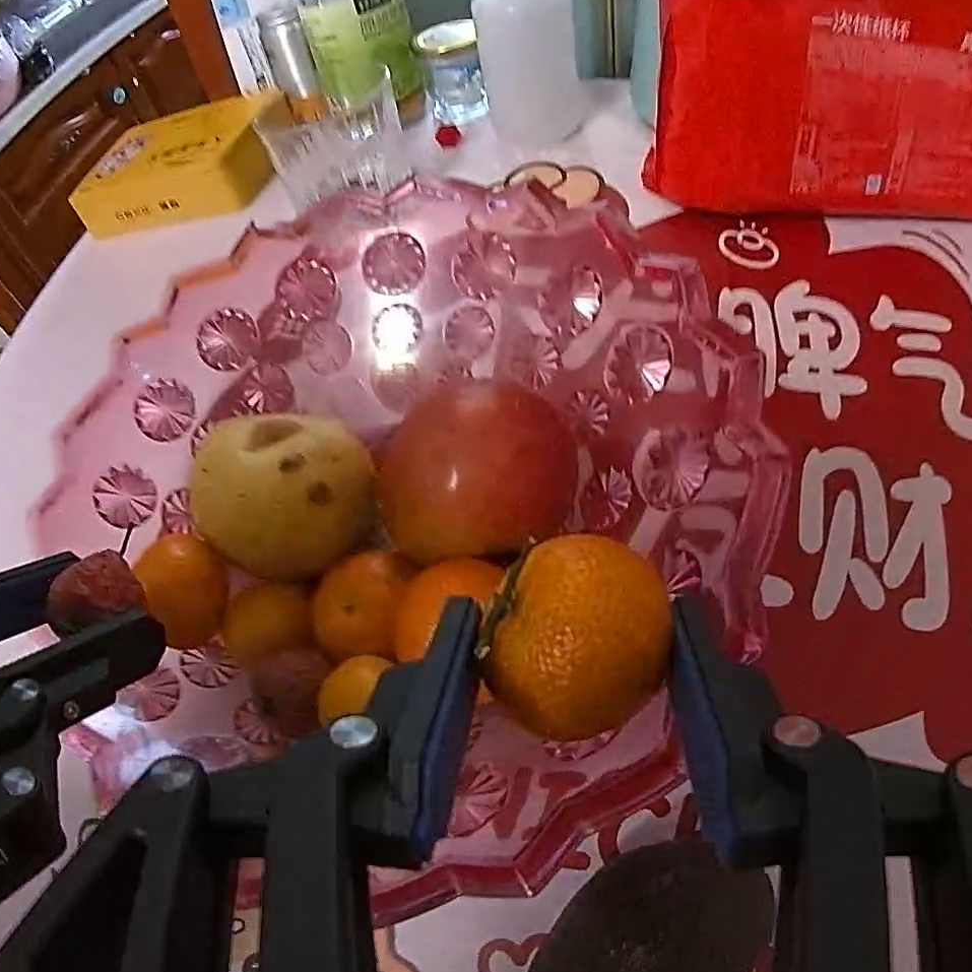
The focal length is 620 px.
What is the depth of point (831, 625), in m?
0.211
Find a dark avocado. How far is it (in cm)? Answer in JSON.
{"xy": [662, 932], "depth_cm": 12.4}
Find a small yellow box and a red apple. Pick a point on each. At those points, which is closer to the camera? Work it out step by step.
Small yellow box: at (200, 162), depth ≈ 33.4 cm
Red apple: at (476, 473), depth ≈ 18.2 cm
Comparison: 18.2 < 33.4
Closer: red apple
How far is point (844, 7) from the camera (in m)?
0.210
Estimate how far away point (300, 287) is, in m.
0.257
